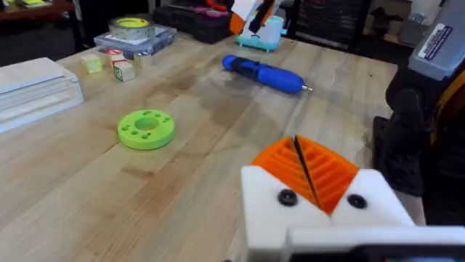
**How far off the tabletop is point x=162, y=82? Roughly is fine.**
0.00 metres

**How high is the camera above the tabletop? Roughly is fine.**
0.28 metres

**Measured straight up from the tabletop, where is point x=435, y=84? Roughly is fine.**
0.14 metres

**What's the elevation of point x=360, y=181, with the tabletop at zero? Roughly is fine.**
0.21 metres

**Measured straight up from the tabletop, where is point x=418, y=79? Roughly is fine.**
0.14 metres

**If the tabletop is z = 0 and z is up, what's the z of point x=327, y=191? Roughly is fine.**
0.21 metres

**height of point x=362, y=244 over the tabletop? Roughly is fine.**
0.22 metres

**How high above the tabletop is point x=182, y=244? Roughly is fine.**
0.00 metres

